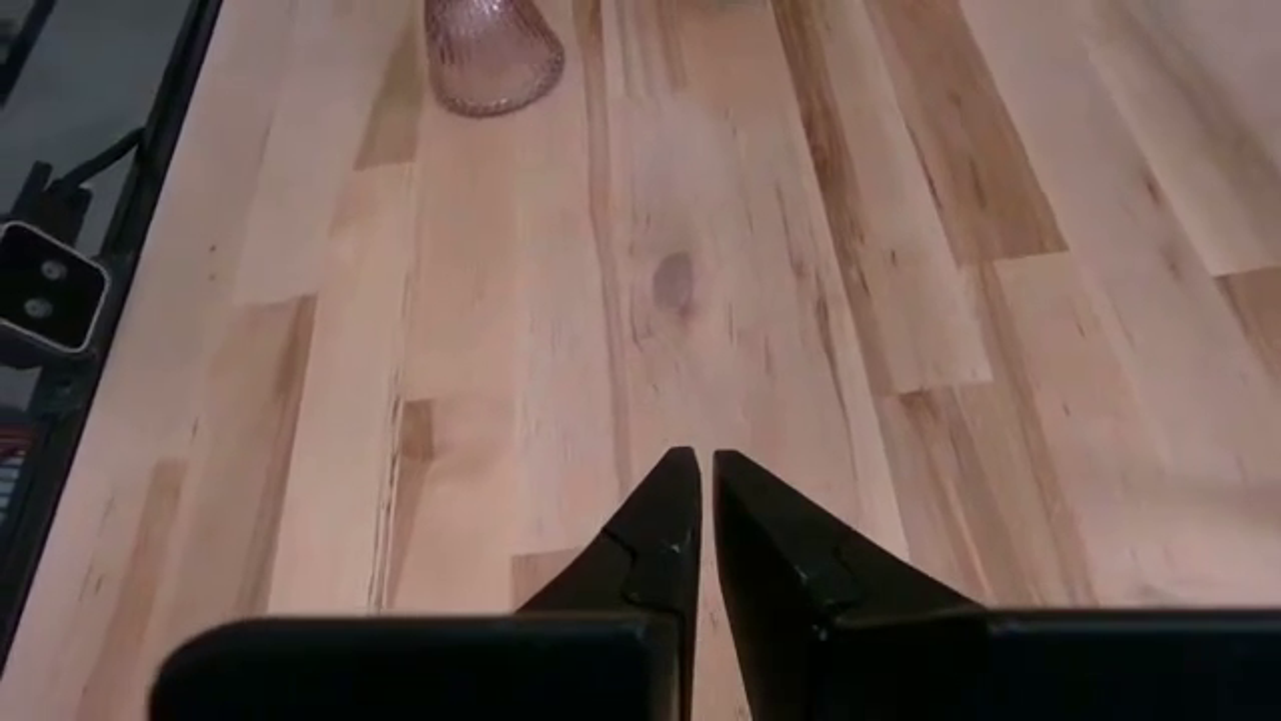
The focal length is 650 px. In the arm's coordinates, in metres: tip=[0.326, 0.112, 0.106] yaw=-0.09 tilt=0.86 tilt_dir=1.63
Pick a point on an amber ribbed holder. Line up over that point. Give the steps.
Amber ribbed holder: pixel (495, 51)
Spot straight below the gripper: (750, 589)
Gap right in the image ≈ -0.101 m
Gap up in the image ≈ 0.238 m
Image right, in the arm's axes = (cos(yaw), sin(yaw)) = (cos(-0.09), sin(-0.09)) = (0.996, -0.090)
Image up, in the arm's axes = (-sin(yaw), cos(yaw)) = (0.090, 0.996)
Move = gap right * image right + gap up * image up = -0.101 * (0.996, -0.090) + 0.238 * (0.090, 0.996) = (-0.079, 0.246) m
Target = tip + move = (0.326, 0.112) + (-0.079, 0.246) = (0.247, 0.358) m
Length of the move = sqrt((-0.079)^2 + 0.246^2) = 0.258 m
Already lined up (within 0.02 m)? 0.258 >= 0.02, so no
